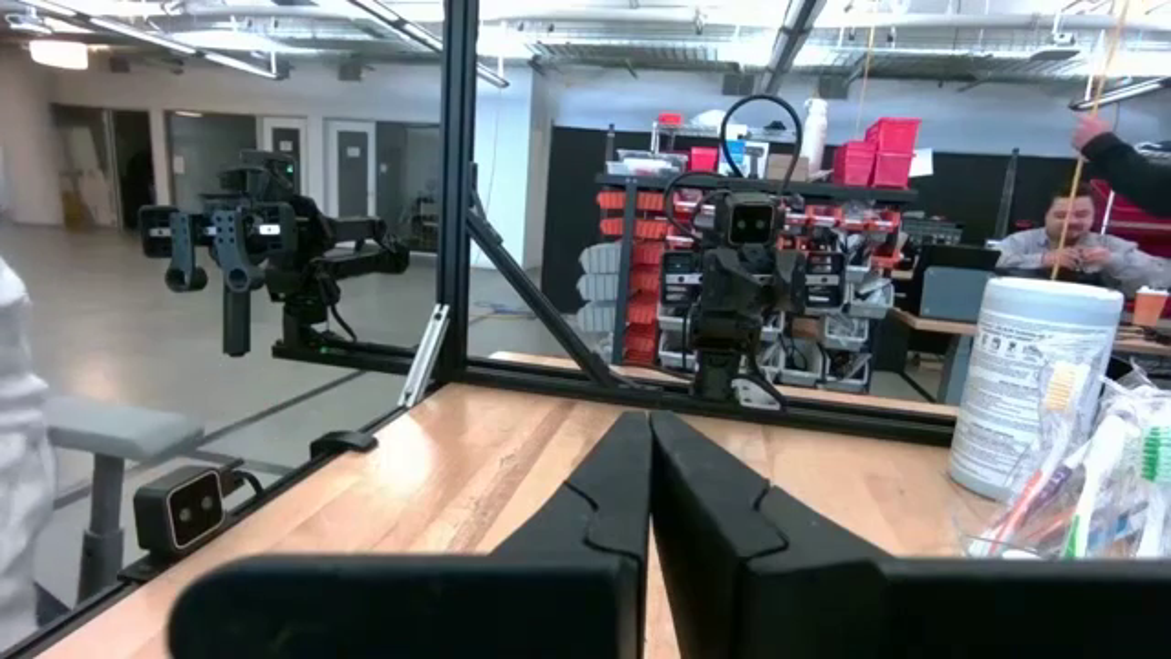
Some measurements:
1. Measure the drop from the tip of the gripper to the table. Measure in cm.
Approximately 22.7 centimetres
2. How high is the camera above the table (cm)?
Approximately 27.1 centimetres
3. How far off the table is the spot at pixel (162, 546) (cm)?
Approximately 1.7 centimetres
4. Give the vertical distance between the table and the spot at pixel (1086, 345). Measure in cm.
Approximately 16.6 centimetres
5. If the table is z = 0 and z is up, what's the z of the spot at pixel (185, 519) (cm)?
Approximately 3.0 centimetres
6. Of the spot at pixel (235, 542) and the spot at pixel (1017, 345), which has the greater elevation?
The spot at pixel (1017, 345)
